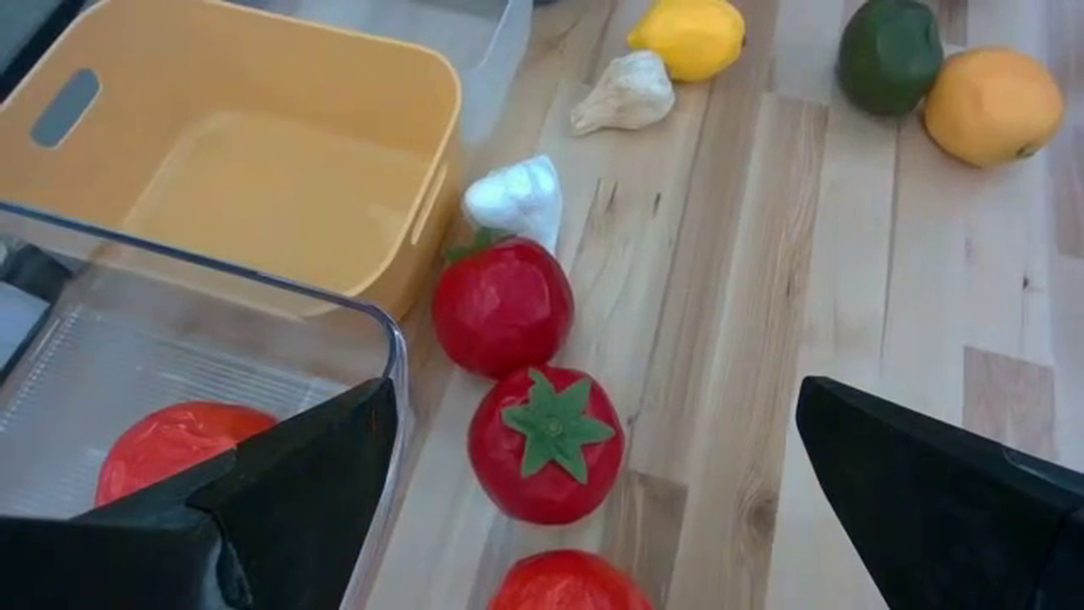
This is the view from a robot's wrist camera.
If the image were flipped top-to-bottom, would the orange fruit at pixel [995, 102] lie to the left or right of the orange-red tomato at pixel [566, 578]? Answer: right
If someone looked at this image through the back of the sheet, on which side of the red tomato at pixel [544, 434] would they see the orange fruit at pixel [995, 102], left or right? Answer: left
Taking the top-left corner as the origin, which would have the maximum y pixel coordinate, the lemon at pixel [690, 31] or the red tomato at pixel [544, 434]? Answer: the red tomato
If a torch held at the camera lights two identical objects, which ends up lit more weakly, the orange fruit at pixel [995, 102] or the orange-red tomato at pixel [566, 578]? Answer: the orange fruit
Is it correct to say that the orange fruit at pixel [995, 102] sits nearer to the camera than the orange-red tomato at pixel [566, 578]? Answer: no
